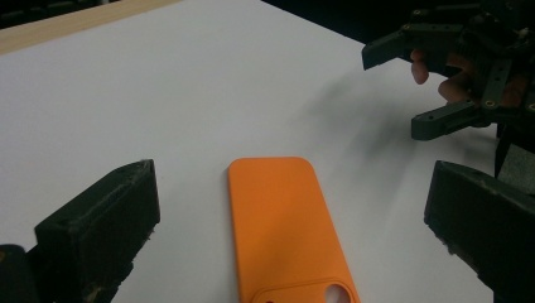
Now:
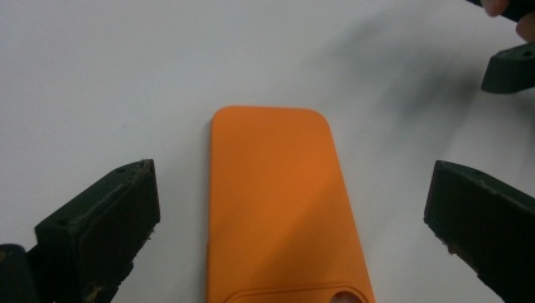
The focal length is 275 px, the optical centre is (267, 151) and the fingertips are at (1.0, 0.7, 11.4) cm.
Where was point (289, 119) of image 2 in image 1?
[284, 165]
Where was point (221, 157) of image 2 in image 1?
[238, 196]
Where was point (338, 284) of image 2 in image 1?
[329, 279]
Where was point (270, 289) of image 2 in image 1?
[282, 285]
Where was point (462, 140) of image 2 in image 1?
[411, 175]
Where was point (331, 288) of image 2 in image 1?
[324, 282]
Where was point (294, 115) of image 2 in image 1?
[288, 162]
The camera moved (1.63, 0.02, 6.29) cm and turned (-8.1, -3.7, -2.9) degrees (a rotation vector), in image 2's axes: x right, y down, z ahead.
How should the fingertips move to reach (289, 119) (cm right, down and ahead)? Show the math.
Same point in image 1: (284, 165)
Lens distortion: small
Without the rotation = (284, 165) rotated by (8.1, 3.7, 2.9) degrees = (302, 127)
Parallax in x = 302 - 289 = 13 px
Pixels from centre = 302 - 267 = 35 px
Depth = (focal length * move right - pixels from centre * move ahead) / parallax = (275 * 1.63 - 35 * 6.29) / 13 = (448.25 - 220.15) / 13 = 228.1 / 13 = 17.5 cm
Right of the camera = (x - centre x) * depth / focal length = (289 - 267) * 17.5 / 275 = 1.4 cm
Down from the camera = (y - centre y) * depth / focal length = (119 - 151) * 17.5 / 275 = -2.0 cm
From the fingertips = (right, down, depth) - fingertips = (1.4, -2.0, 17.5) - (1.0, 0.7, 11.4) = (0.4, -2.7, 6.1) cm
Would the fingertips close on that exact spot? no
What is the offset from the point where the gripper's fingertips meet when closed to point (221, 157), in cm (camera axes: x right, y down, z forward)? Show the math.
Same point in image 1: (238, 196)
Lens distortion: small
Without the rotation = (238, 196) rotated by (8.1, 3.7, 2.9) degrees = (255, 156)
Parallax in x = 255 - 221 = 34 px
Pixels from centre = 255 - 267 = -12 px
Depth = (focal length * move right - pixels from centre * move ahead) / parallax = (275 * 1.63 - (-12) * 6.29) / 34 = (448.25 - (-75.48)) / 34 = 523.73 / 34 = 15.4 cm
Right of the camera = (x - centre x) * depth / focal length = (221 - 267) * 15.4 / 275 = -2.6 cm
Down from the camera = (y - centre y) * depth / focal length = (157 - 151) * 15.4 / 275 = 0.3 cm
From the fingertips = (right, down, depth) - fingertips = (-2.6, 0.3, 15.4) - (1.0, 0.7, 11.4) = (-3.6, -0.4, 4.0) cm
Would the fingertips close on that exact spot? no
